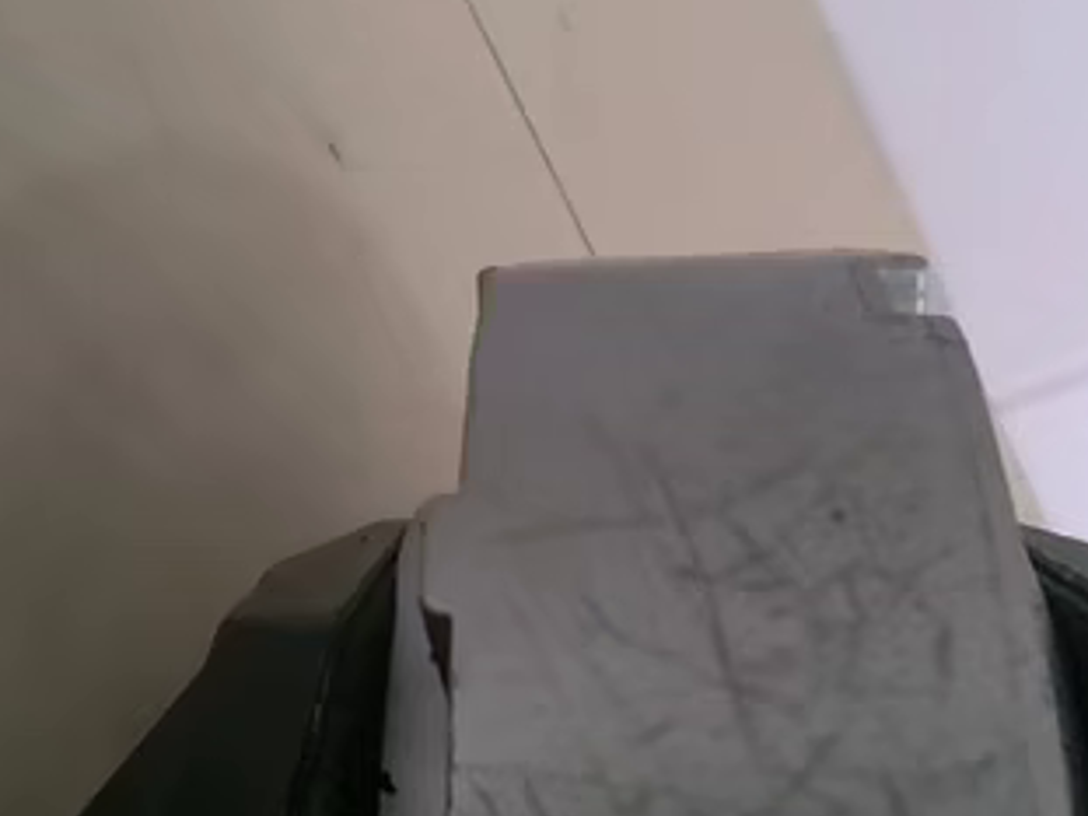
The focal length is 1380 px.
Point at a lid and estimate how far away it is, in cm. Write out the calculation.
Pixel: (722, 772)
Endpoints: (448, 780), (1067, 751)
Span in the image = √((1067 − 448)² + (780 − 751)²) = 620 px
Physical span ≈ 3.0 cm
Depth = focal length × physical span ÷ span in the image = 1380 × 3.0 ÷ 620 = 6.7 cm
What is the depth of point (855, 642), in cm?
7.1
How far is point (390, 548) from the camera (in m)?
0.09
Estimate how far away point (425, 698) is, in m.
0.08
